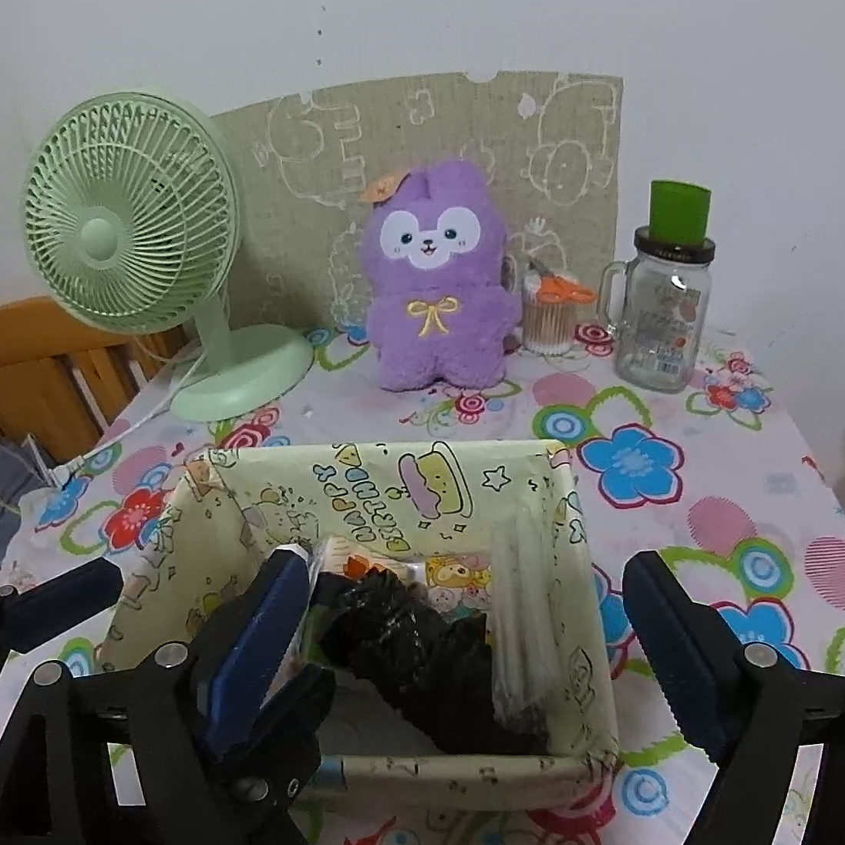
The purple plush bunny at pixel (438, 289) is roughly 12.2 cm across.
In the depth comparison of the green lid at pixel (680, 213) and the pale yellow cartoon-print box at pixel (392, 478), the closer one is the pale yellow cartoon-print box.
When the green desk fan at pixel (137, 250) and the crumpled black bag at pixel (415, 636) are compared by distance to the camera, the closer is the crumpled black bag.
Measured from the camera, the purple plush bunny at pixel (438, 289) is 39.2 cm away.
